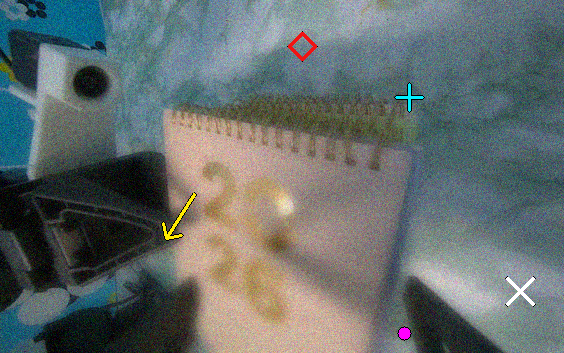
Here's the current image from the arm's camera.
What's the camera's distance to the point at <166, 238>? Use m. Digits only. 0.138
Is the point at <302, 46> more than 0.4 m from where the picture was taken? No.
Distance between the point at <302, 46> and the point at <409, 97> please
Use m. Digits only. 0.098
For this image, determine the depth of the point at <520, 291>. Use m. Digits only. 0.108
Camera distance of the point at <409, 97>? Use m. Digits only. 0.131
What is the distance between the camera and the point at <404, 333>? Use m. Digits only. 0.148
